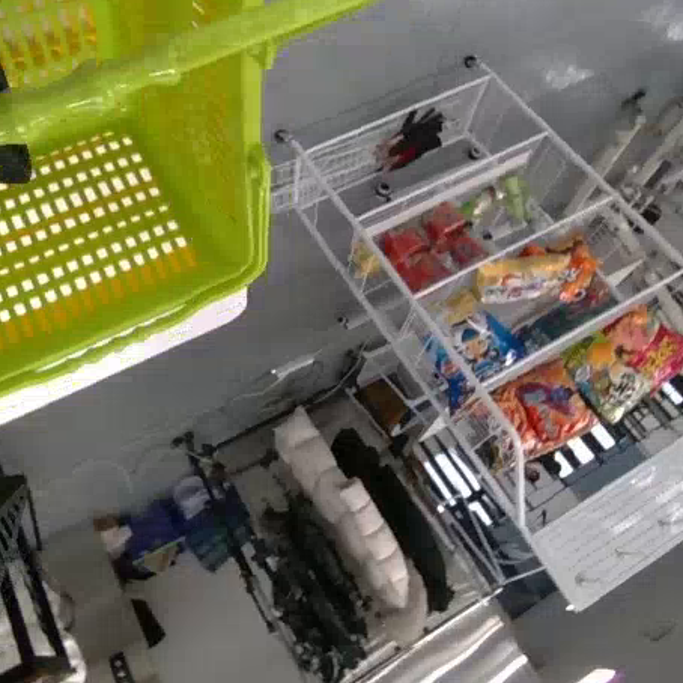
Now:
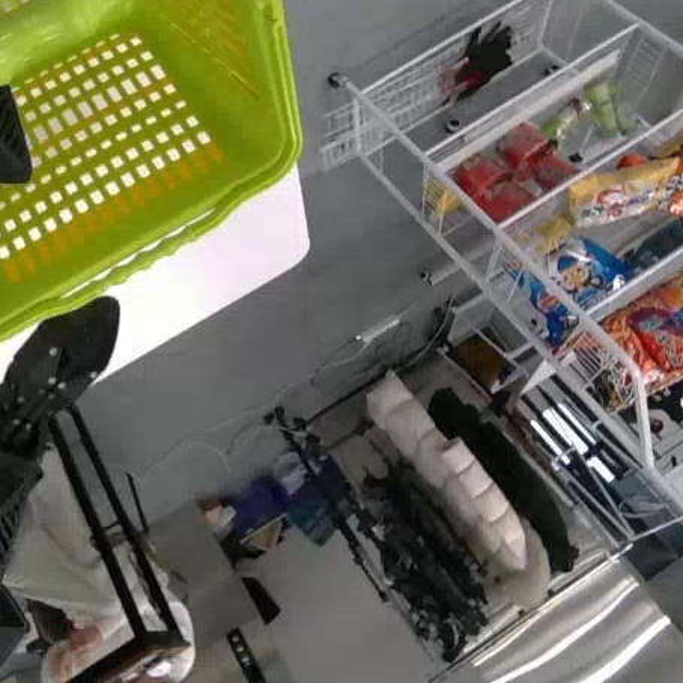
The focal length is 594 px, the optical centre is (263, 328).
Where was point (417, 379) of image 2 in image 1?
[323, 416]
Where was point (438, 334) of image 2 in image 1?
[348, 375]
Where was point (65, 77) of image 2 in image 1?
[60, 165]
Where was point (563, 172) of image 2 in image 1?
[475, 251]
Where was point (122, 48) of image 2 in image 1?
[114, 146]
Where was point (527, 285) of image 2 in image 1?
[433, 351]
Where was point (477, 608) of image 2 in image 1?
[358, 643]
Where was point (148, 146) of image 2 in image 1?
[131, 243]
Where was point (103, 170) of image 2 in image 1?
[88, 259]
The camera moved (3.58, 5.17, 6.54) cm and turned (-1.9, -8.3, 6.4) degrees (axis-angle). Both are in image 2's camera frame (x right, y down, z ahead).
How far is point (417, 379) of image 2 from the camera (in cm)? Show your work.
Match in image 1: (323, 416)
Lens distortion: small
With the camera's turn undone = (323, 416) rotated by (1.9, 8.3, -6.4) degrees = (420, 386)
Parallax in y = 386 - 379 = 7 px, too small to triangulate
Depth by eye ≈ 390.6 cm
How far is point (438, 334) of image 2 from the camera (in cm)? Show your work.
Match in image 1: (348, 375)
Lens distortion: small
With the camera's turn undone = (348, 375) rotated by (1.9, 8.3, -6.4) degrees = (442, 341)
Parallax in y = 341 - 334 = 7 px, too small to triangulate
Depth by eye ≈ 361.9 cm
